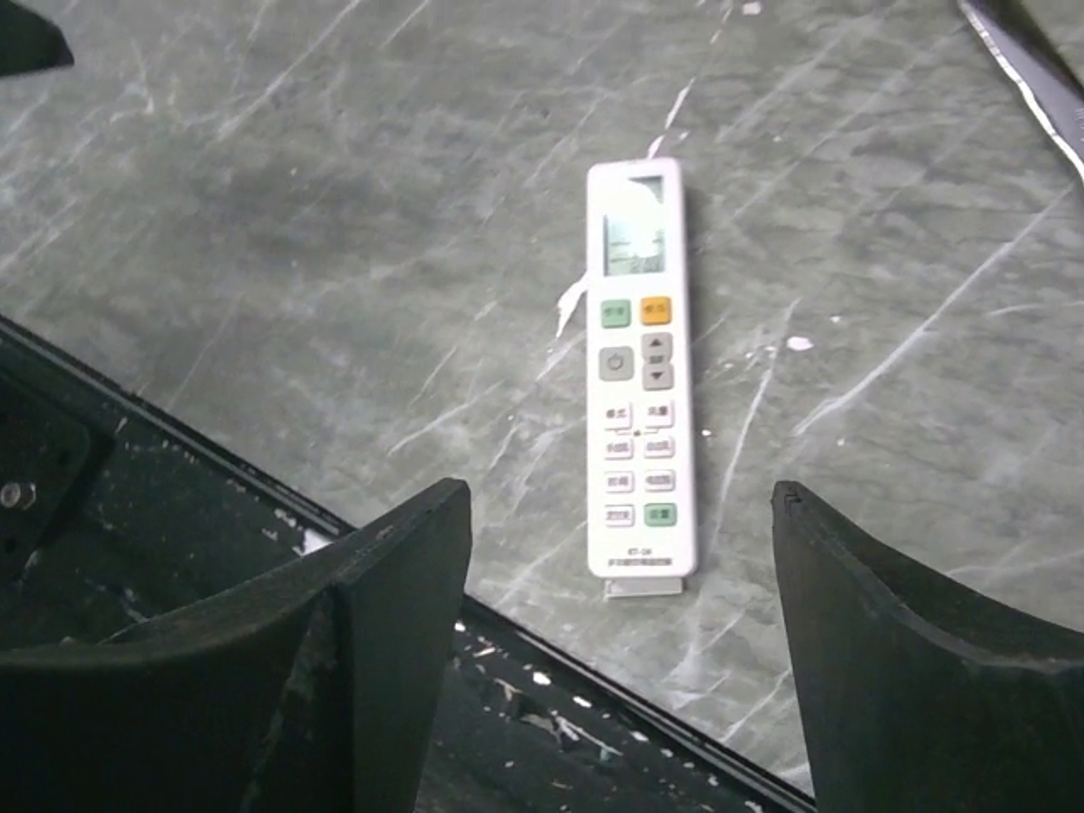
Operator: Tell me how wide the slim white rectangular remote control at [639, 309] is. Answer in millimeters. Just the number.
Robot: 35
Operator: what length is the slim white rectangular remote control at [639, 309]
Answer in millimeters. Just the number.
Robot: 155
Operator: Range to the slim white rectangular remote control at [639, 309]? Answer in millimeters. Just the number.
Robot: 255
